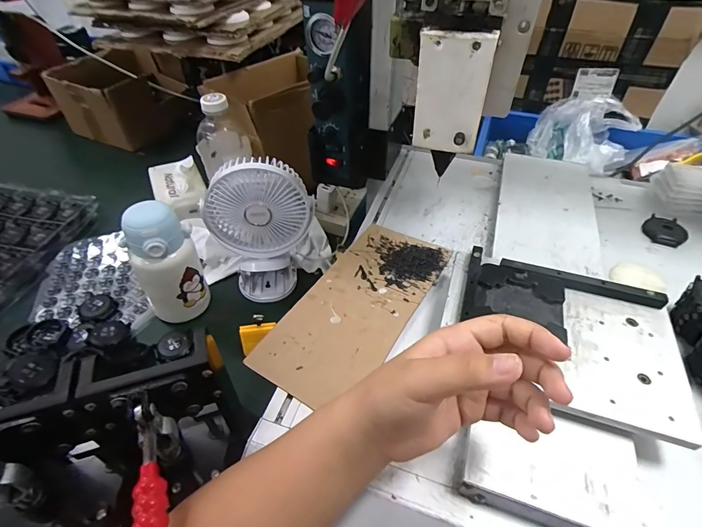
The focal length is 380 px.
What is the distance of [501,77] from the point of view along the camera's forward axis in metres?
0.360

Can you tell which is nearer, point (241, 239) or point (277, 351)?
point (277, 351)

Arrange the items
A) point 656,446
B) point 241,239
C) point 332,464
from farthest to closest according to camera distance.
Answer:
point 241,239 → point 656,446 → point 332,464

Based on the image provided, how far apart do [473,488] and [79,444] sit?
32.1cm

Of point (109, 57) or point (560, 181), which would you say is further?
point (109, 57)

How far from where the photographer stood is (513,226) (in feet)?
1.556

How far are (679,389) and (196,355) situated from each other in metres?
0.388

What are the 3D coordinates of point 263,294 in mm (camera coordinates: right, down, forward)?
(-142, 51, 617)

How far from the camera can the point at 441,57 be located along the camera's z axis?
28.9 centimetres

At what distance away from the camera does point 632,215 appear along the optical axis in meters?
0.517

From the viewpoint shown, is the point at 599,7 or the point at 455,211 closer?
the point at 455,211

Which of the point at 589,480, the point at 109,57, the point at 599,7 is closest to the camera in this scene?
the point at 589,480

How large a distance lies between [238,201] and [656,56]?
2.756ft

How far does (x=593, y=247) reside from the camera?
44.4cm

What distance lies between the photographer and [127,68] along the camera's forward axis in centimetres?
119.8

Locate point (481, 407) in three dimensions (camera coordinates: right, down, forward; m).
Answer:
(0.088, 0.098, 0.256)

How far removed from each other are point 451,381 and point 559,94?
0.873m

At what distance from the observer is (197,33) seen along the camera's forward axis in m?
0.698

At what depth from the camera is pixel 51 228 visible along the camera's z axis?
0.697 m

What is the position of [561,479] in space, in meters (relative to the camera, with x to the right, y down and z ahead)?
(0.153, 0.156, 0.275)

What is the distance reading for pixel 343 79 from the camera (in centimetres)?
50.1

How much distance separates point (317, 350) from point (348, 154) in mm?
312

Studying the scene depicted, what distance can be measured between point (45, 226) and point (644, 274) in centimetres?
94.8
